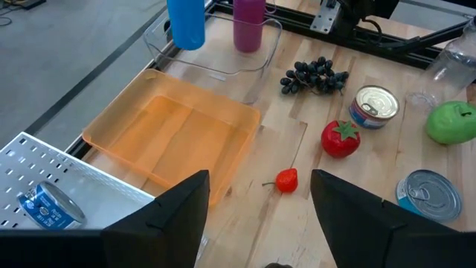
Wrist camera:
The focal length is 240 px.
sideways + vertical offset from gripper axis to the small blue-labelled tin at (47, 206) 0.264 metres to the left and 0.138 metres down
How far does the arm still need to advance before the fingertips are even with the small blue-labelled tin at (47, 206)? ~0.165 metres
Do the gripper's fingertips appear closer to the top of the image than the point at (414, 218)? yes
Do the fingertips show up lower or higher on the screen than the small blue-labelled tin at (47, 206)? higher
